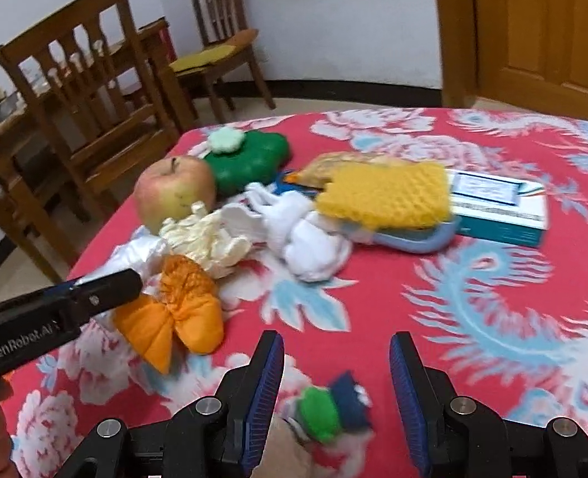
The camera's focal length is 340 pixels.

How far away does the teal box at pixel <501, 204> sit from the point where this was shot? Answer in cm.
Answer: 19.5 centimeters
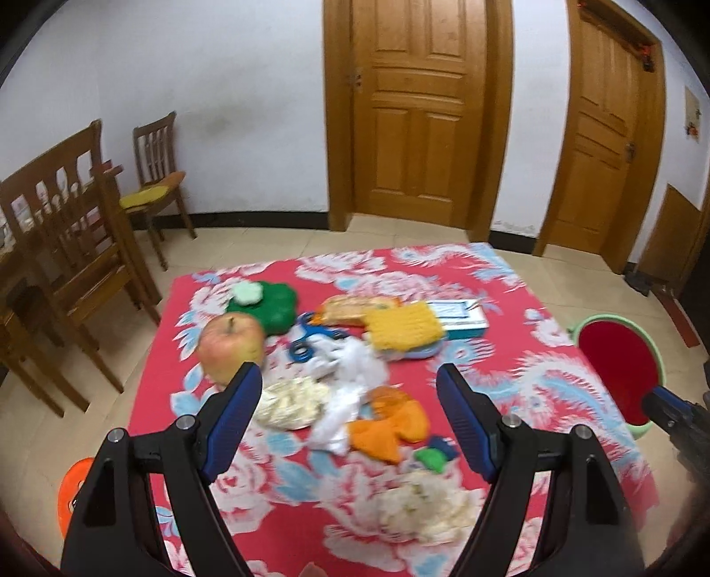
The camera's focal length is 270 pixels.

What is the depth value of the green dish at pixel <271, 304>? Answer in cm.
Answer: 31.9 centimeters
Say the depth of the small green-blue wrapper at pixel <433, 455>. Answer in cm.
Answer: 18.6 centimeters
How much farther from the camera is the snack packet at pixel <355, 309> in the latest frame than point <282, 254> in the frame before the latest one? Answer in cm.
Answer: 10.0 centimeters
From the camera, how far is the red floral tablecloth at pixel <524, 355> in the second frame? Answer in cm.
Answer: 27.6 centimeters
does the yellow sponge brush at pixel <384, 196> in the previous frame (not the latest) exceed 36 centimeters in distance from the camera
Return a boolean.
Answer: false
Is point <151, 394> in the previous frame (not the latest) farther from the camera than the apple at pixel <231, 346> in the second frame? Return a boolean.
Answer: false
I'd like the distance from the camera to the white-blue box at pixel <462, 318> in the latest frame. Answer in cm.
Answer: 30.3 centimeters
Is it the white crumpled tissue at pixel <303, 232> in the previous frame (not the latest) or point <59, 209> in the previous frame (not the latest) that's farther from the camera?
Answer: point <59, 209> in the previous frame (not the latest)
